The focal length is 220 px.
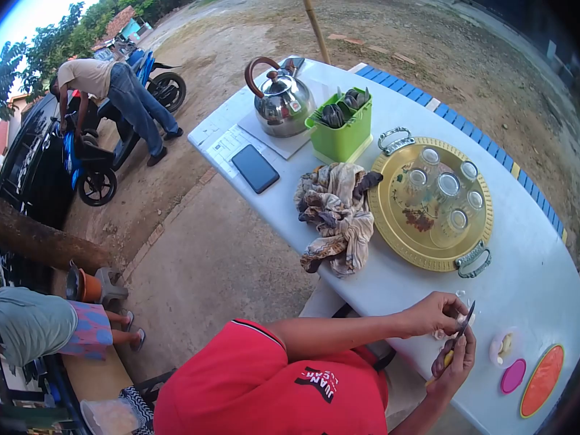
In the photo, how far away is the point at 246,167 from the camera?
1.983ft

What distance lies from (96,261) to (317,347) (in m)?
2.044

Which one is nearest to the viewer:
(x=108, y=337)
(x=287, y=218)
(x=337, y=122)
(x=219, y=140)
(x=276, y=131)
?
(x=337, y=122)

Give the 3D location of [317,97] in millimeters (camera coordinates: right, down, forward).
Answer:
(84, -358, 592)

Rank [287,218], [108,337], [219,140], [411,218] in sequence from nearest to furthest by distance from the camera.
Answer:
[411,218] < [287,218] < [219,140] < [108,337]

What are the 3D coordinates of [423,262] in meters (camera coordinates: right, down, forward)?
(0.270, 0.089, 0.384)

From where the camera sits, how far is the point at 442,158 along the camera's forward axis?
45.6cm

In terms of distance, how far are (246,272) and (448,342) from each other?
1065 mm

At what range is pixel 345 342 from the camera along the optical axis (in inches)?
12.50

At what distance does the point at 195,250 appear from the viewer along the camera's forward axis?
1.346 m

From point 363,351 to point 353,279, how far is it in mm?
186

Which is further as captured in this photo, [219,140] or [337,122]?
[219,140]

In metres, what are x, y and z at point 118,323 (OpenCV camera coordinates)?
(-1.404, 0.869, 1.276)

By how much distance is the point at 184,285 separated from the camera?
4.227ft

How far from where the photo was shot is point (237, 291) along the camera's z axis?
117.2 centimetres

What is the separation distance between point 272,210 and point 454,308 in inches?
18.58

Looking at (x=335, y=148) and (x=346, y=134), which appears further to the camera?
(x=335, y=148)

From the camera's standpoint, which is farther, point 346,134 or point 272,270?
point 272,270

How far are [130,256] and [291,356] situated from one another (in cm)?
178.9

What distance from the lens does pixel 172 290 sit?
1296mm

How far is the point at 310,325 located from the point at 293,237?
0.773 feet

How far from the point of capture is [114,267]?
1484mm

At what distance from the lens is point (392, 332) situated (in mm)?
299
